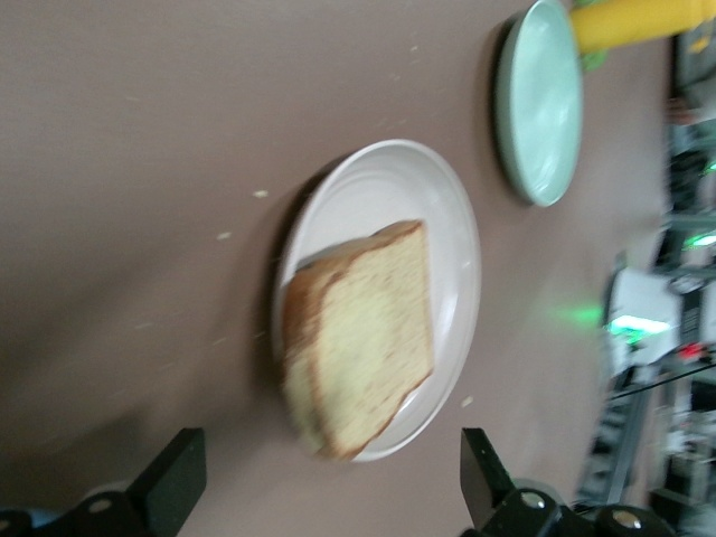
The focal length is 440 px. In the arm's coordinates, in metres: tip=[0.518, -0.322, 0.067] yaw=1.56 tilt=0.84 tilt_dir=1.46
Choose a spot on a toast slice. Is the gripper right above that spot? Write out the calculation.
Toast slice: at (356, 307)
Going straight down, the gripper lands at: (225, 383)
Gap right in the image ≈ 0.057 m
Gap up in the image ≈ 0.034 m
Image right, in the arm's axes = (cos(yaw), sin(yaw)) = (cos(1.56), sin(1.56)) = (0.011, 1.000)
Image up, in the arm's axes = (-sin(yaw), cos(yaw)) = (-1.000, 0.011)
Move = gap right * image right + gap up * image up = 0.057 * (0.011, 1.000) + 0.034 * (-1.000, 0.011) = (-0.033, 0.057) m
Goal = tip + move = (0.518, -0.322) + (-0.033, 0.057) = (0.485, -0.265) m
Length of the move = sqrt((-0.033)^2 + 0.057^2) = 0.066 m
Lined up (within 0.02 m)? 0.066 >= 0.02, so no
